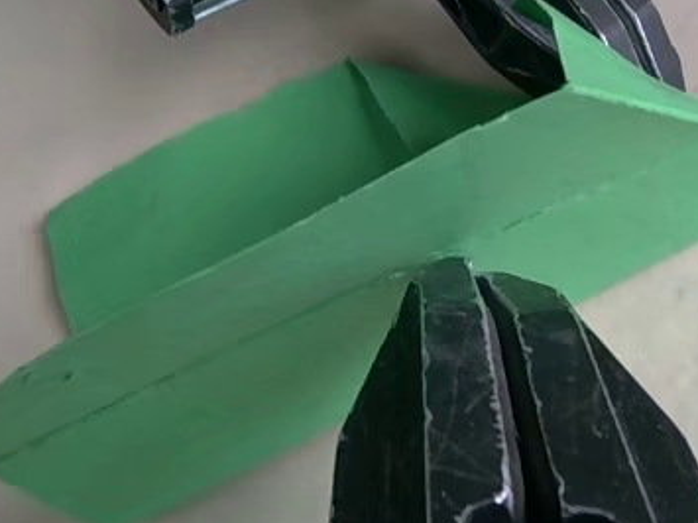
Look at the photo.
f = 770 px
From the camera's viewpoint, the closer of the point at column 516, row 470 and the point at column 193, row 512 is the point at column 516, row 470.
From the lens, the point at column 657, row 97 is about 9.4 cm away.
The z-distance from the camera to the point at column 537, row 435 is 6.4 cm.
The z-distance from the camera to the point at column 388, row 42 is 16.8 cm.
By my estimate, the point at column 647, row 2 is 12.7 cm from the camera.
The camera depth at the point at column 20, row 406 is 9.9 cm.
